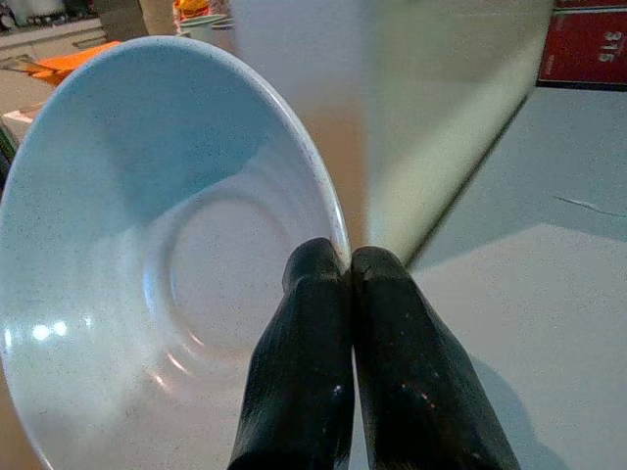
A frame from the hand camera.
How much farther into the scene does the point at (152, 126) lie than the point at (329, 281), in centimeters?
7.0 cm
How much farther into the scene does the point at (578, 255) lie than the point at (462, 358), in centimeters?
21.7 cm
How much farther into the scene does the point at (507, 124) lie than the point at (145, 416), in centimeters?
33.5 cm
the depth at the point at (130, 228), in centimeters?
16.9 cm
Give me the direct distance from the point at (462, 358) to the point at (507, 124). Use centimeters.
50.3 cm
How far from the point at (578, 255) is the point at (329, 281), in centimeters?
27.7 cm
